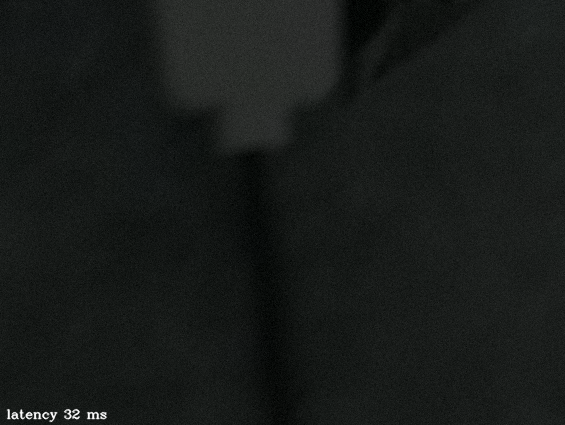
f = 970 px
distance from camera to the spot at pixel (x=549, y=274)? 148 mm
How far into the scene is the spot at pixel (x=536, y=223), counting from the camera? 150 mm
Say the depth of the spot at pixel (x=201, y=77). 122 mm
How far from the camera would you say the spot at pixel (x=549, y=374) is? 146 mm
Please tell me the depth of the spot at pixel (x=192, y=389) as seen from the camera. 143 mm
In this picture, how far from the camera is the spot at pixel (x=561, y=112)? 152 mm
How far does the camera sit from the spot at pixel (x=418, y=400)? 144 mm
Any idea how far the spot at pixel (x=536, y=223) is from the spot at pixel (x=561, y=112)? 18 mm
